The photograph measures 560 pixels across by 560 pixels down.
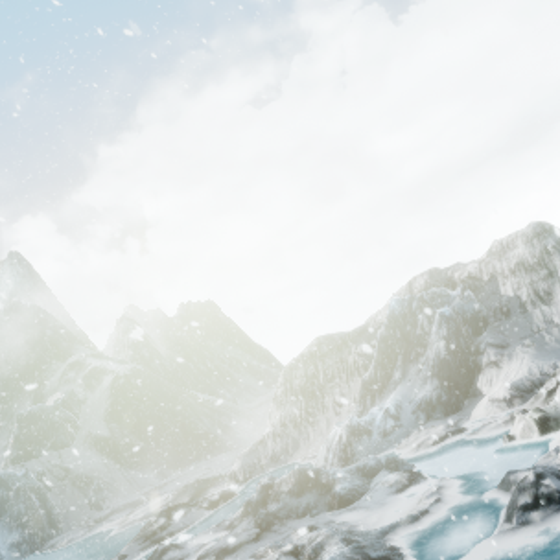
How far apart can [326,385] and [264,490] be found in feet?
44.5

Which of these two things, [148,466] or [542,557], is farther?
[148,466]

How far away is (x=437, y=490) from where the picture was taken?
45.8 ft

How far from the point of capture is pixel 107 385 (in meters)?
55.5

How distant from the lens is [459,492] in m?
13.6

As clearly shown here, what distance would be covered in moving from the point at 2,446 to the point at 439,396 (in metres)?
48.2

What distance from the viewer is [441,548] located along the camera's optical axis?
37.5 ft

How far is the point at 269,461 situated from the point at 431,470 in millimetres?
13689

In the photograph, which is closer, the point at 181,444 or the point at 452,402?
the point at 452,402

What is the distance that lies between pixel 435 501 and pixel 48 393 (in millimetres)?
52559

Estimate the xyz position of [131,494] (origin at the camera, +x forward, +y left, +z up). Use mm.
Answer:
(42747, 11075, -15821)

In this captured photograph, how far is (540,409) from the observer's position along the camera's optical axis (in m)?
15.6

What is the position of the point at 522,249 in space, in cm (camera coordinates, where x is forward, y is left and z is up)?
(2634, -1026, 127)

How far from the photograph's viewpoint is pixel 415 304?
28517 millimetres

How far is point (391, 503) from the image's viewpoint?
1459 cm

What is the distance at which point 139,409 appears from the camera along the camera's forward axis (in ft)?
169

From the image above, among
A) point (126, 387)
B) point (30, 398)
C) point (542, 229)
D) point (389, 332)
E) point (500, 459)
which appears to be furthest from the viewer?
point (30, 398)

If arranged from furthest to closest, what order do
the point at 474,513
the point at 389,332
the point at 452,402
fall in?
1. the point at 389,332
2. the point at 452,402
3. the point at 474,513

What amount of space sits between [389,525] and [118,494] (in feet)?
117

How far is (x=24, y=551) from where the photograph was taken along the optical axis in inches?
1468

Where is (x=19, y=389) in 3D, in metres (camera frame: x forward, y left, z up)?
(62.57, 28.80, -12.15)

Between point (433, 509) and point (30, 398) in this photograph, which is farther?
point (30, 398)

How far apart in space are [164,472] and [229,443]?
248 inches
